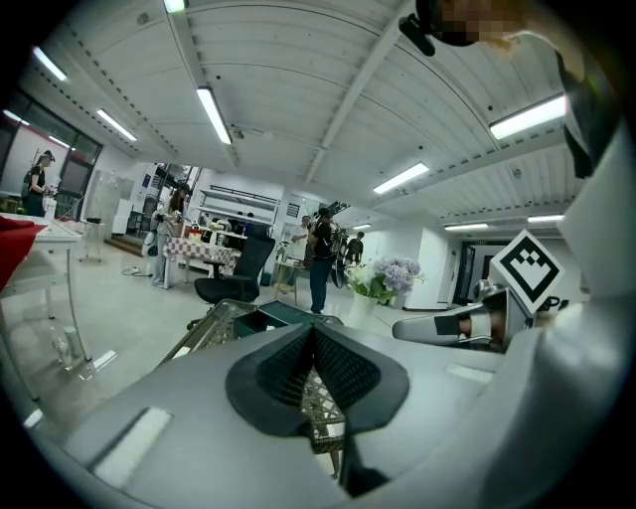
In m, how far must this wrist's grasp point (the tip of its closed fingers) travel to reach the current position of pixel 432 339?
0.114

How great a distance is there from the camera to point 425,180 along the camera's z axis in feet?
7.945

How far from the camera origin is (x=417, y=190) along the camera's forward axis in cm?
260.5

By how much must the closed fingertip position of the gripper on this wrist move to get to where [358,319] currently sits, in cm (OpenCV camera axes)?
(12.2, 14.8, 30.4)

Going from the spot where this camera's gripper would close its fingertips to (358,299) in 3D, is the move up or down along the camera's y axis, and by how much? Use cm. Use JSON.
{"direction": "down", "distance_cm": 9.1}

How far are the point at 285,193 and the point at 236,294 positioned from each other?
315.2 cm

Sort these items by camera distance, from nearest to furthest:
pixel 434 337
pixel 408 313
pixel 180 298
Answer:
pixel 434 337
pixel 180 298
pixel 408 313

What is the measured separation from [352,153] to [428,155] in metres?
1.320

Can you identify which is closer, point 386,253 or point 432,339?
point 432,339

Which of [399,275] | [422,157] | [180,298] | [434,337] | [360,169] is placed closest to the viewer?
[434,337]

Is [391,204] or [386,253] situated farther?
[386,253]

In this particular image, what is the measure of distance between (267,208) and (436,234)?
4.910 m

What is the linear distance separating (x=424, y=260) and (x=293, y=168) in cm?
433.3

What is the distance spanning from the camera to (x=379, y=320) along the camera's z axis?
271.2cm

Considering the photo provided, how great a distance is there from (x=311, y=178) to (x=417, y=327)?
376.6 centimetres

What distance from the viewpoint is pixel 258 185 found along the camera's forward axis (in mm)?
6519

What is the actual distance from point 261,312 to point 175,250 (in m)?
2.000

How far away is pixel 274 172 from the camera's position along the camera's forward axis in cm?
362.6

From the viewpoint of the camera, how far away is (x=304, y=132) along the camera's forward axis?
2.128 m

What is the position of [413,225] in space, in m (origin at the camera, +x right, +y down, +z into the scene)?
(2.960, -0.805, 3.956)

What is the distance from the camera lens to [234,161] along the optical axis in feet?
10.244

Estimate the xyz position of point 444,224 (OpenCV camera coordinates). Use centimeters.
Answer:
(397.8, -85.6, 369.6)

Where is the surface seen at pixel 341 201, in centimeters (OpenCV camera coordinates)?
(74.4, -141.8, 401.2)

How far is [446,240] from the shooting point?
13.020 feet

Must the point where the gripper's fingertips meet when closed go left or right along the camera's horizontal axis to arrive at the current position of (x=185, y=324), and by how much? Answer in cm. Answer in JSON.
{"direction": "left", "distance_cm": 132.6}

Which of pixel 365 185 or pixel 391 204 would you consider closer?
pixel 365 185

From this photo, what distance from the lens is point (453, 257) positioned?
4.101 m
